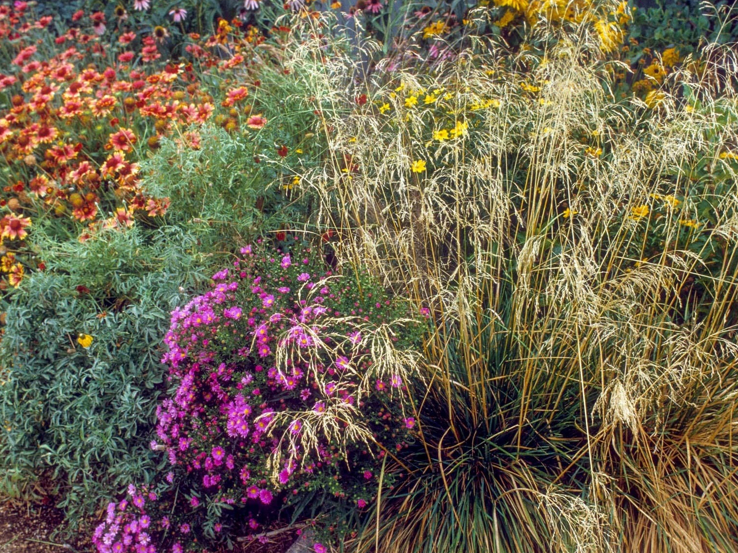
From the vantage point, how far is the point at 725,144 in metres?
2.90

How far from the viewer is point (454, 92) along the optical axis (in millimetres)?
2873

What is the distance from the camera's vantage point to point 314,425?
2042 millimetres

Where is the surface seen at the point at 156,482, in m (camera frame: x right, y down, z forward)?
(-0.77, 0.76, 2.49)

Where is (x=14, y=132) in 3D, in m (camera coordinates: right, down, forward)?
(-1.86, -0.75, 3.69)

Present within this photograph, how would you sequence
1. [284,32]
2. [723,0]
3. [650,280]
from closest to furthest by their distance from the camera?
[650,280]
[723,0]
[284,32]

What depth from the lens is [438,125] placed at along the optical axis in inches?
120

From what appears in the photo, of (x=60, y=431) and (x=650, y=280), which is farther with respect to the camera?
(x=60, y=431)

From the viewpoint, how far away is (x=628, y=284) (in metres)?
2.30

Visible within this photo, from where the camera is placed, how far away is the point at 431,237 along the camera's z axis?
265cm

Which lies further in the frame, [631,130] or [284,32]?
[284,32]

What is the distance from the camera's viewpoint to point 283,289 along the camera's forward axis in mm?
2441

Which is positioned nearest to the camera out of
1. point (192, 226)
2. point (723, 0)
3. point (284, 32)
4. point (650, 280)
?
point (650, 280)

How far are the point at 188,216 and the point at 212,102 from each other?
1056 mm

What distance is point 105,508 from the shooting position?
2.57m

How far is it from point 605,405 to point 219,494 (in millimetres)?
1359

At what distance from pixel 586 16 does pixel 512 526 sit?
1.80 metres

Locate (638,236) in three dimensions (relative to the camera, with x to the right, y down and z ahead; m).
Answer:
(1.10, -0.16, 2.71)

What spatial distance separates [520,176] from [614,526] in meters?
1.60

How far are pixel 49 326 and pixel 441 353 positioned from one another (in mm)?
1539

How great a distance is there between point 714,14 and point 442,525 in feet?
10.00

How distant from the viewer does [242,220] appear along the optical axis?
9.82 feet

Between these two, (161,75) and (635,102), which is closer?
(635,102)
